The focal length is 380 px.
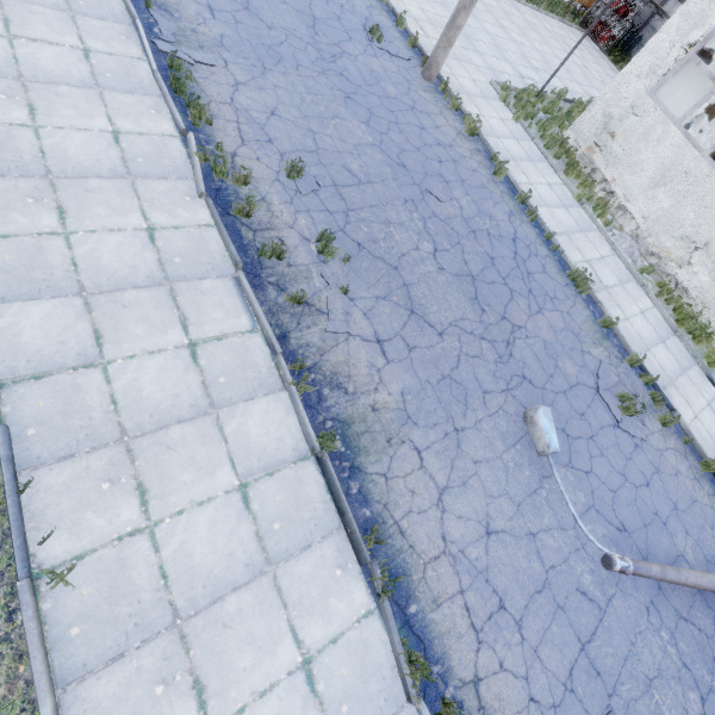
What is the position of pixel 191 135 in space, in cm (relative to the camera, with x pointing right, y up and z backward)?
(-291, 391, -671)

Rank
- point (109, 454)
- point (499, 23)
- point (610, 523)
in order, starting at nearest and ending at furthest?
point (109, 454) → point (610, 523) → point (499, 23)

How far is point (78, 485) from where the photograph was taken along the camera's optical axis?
4.10 m

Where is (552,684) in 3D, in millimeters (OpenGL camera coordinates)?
(2655, -4441, -5199)

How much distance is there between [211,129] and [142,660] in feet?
26.1

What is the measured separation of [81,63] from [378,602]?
9643 millimetres

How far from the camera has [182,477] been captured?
178 inches

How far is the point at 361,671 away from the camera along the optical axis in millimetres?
4388

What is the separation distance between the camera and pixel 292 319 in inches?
238

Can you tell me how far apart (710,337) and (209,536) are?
1499 cm

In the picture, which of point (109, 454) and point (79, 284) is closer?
point (109, 454)

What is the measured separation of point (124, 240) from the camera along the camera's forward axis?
5.48 m

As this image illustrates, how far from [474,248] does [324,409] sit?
18.9 feet

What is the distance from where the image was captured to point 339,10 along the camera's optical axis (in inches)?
454

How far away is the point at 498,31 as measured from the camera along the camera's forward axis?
17.4m

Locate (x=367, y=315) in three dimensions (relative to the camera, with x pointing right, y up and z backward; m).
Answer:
(0.19, 0.75, -6.71)

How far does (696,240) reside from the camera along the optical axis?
11.7 meters

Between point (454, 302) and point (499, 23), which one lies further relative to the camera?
point (499, 23)

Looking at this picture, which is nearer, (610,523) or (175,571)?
(175,571)

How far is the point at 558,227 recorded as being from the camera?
438 inches

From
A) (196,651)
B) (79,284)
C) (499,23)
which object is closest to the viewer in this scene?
(196,651)

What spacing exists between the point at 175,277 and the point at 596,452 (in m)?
8.28

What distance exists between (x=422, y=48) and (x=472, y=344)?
1130 cm
